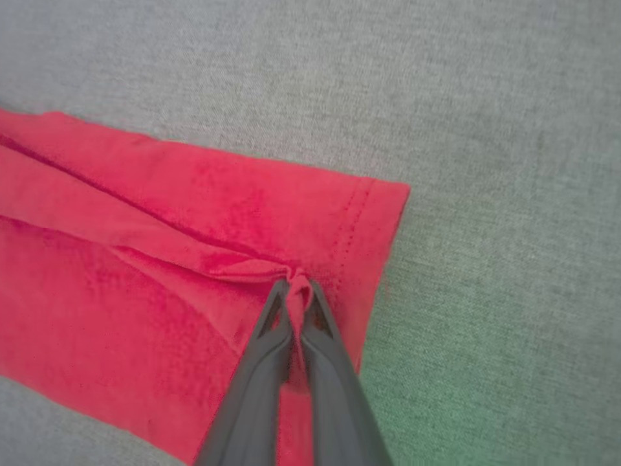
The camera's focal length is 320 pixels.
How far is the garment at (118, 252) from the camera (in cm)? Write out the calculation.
True span ≈ 12.7 cm
Opposite edges: (85, 413), (143, 136)
Span in the image = √((143 − 85)² + (413 − 136)²) = 283 px
Distance = focal length × true span / span in the image = 320 × 12.7 / 283 = 14.4 cm
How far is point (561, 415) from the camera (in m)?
0.11
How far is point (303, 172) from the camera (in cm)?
12.6
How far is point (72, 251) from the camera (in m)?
0.15
